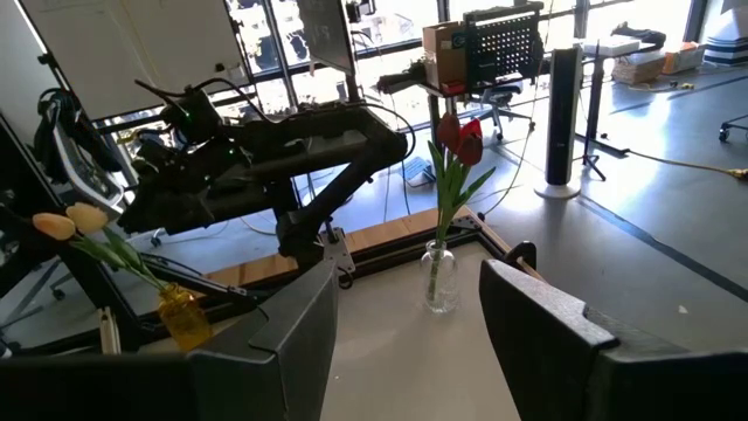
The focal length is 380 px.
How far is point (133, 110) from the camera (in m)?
2.85
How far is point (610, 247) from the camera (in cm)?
202.0
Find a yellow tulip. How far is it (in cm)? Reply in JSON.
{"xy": [89, 218], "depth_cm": 53.4}
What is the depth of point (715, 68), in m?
4.26
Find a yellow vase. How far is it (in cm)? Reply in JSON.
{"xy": [180, 311], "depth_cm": 67.1}
